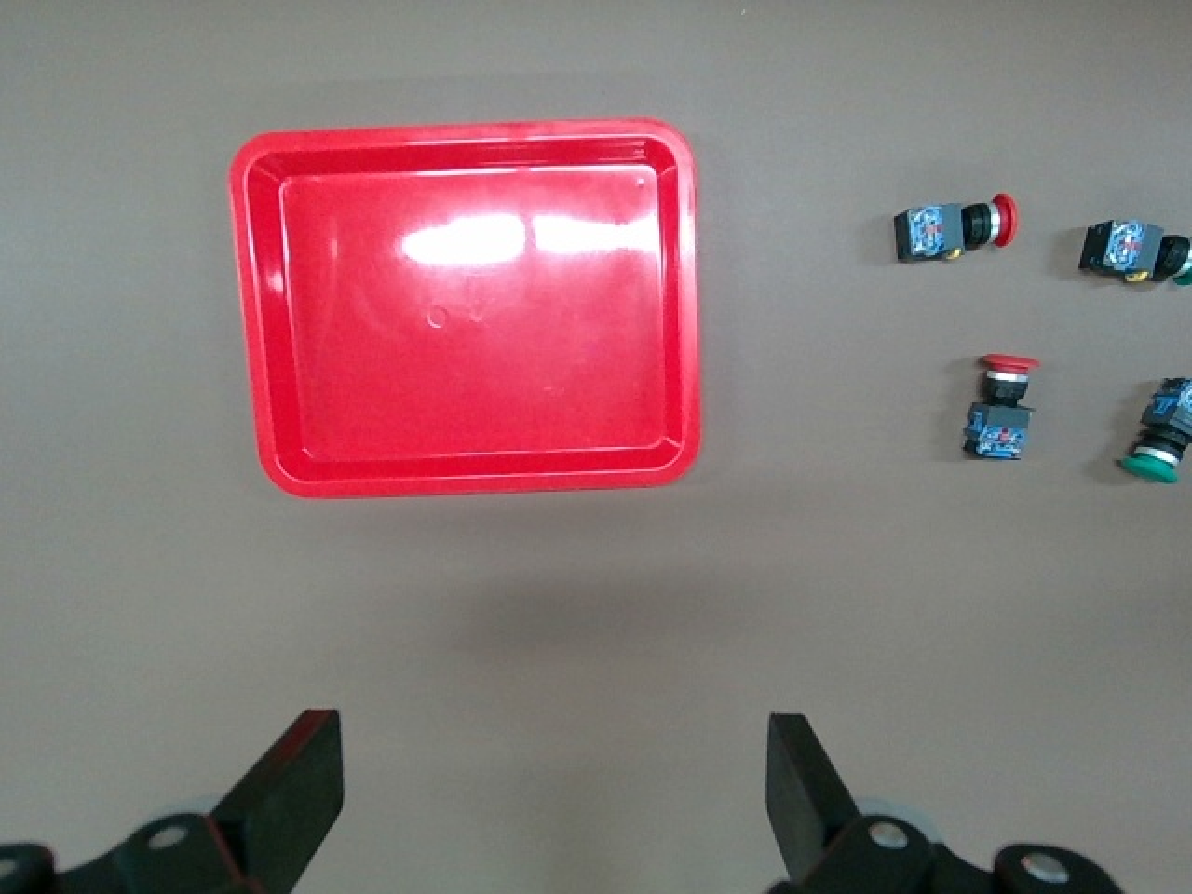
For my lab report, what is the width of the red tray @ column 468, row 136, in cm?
33.2 cm

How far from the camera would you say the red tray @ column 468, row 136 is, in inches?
19.8 in

